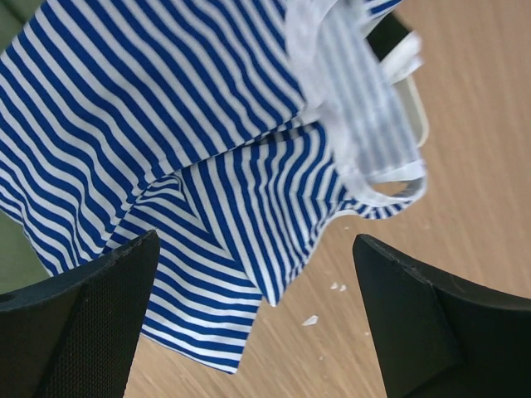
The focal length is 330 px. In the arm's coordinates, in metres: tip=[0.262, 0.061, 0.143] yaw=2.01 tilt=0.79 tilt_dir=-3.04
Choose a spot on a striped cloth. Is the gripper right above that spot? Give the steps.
Striped cloth: pixel (200, 122)
Going straight down, the gripper lands at: (232, 219)
Error right in the image ≈ -0.019 m
Error up in the image ≈ 0.055 m
Image right, in the arm's axes = (cos(yaw), sin(yaw)) = (cos(2.01), sin(2.01)) = (-0.425, 0.905)
Image up, in the arm's axes = (-sin(yaw), cos(yaw)) = (-0.905, -0.425)
Move = error right × image right + error up × image up = -0.019 × (-0.425, 0.905) + 0.055 × (-0.905, -0.425) = (-0.042, -0.041) m
Goal = tip + move = (0.262, 0.061) + (-0.042, -0.041) = (0.220, 0.020) m
Length of the move = √((-0.042)² + (-0.041)²) = 0.059 m
Lined up (within 0.02 m)? 0.059 ≥ 0.02, so no
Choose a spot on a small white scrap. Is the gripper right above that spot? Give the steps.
Small white scrap: pixel (314, 318)
Going straight down, the gripper lands at: (232, 219)
Error right in the image ≈ 0.098 m
Error up in the image ≈ -0.122 m
Image right, in the arm's axes = (cos(yaw), sin(yaw)) = (cos(2.01), sin(2.01)) = (-0.425, 0.905)
Image up, in the arm's axes = (-sin(yaw), cos(yaw)) = (-0.905, -0.425)
Move = error right × image right + error up × image up = 0.098 × (-0.425, 0.905) + (-0.122) × (-0.905, -0.425) = (0.069, 0.141) m
Goal = tip + move = (0.262, 0.061) + (0.069, 0.141) = (0.331, 0.202) m
Length of the move = √(0.069² + 0.141²) = 0.157 m
Lined up (within 0.02 m)? 0.157 ≥ 0.02, so no
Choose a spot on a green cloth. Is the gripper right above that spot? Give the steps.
Green cloth: pixel (21, 269)
Going straight down, the gripper lands at: (232, 219)
Error right in the image ≈ -0.128 m
Error up in the image ≈ -0.035 m
Image right, in the arm's axes = (cos(yaw), sin(yaw)) = (cos(2.01), sin(2.01)) = (-0.425, 0.905)
Image up, in the arm's axes = (-sin(yaw), cos(yaw)) = (-0.905, -0.425)
Move = error right × image right + error up × image up = -0.128 × (-0.425, 0.905) + (-0.035) × (-0.905, -0.425) = (0.086, -0.101) m
Goal = tip + move = (0.262, 0.061) + (0.086, -0.101) = (0.348, -0.040) m
Length of the move = √(0.086² + (-0.101)²) = 0.133 m
Lined up (within 0.02 m)? 0.133 ≥ 0.02, so no
